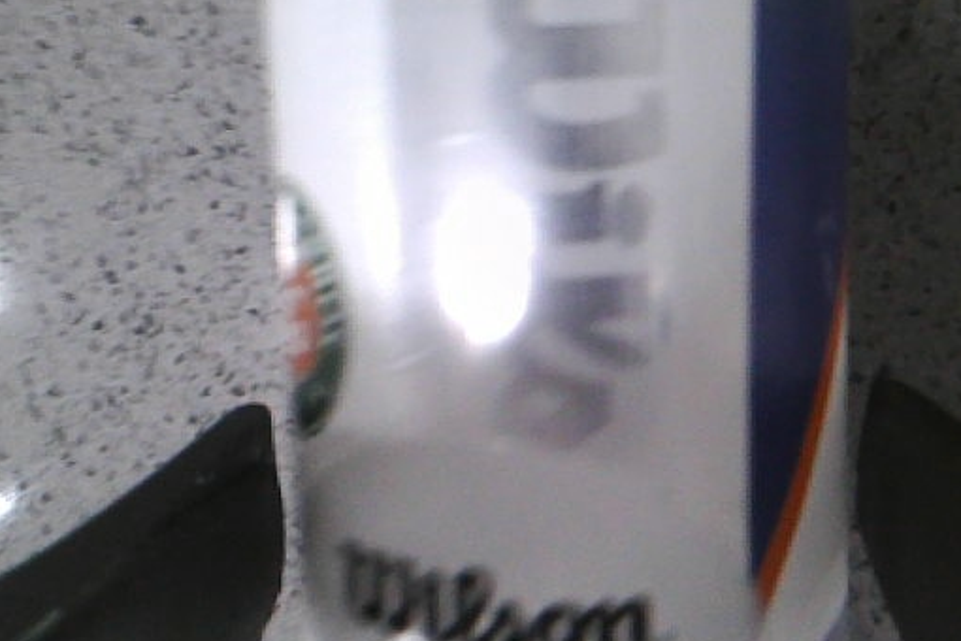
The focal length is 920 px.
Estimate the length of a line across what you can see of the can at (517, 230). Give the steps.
Real span ≈ 5.2 cm
Edge pixels: (279, 230), (843, 230)
Apparent span = 843 - 279 = 564 px
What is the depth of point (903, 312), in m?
0.149
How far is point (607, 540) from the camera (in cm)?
7.8
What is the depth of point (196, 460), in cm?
9.7
